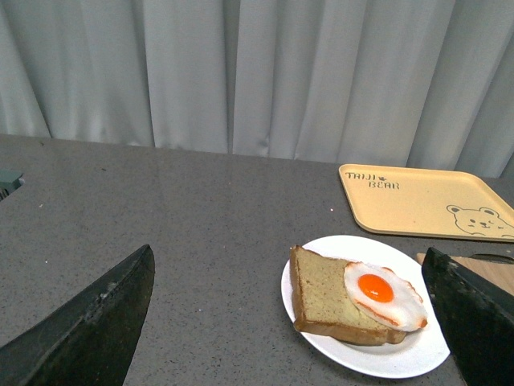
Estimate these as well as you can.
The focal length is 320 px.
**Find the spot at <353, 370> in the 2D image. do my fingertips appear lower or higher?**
In the 2D image, the fingertips appear higher than the spot at <353, 370>.

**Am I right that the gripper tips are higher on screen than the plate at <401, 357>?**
Yes.

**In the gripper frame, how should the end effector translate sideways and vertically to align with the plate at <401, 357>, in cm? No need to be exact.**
Shift 14 centimetres to the right and 24 centimetres down.

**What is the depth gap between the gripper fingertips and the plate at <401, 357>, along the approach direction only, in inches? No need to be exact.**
About 5 inches along the axis.

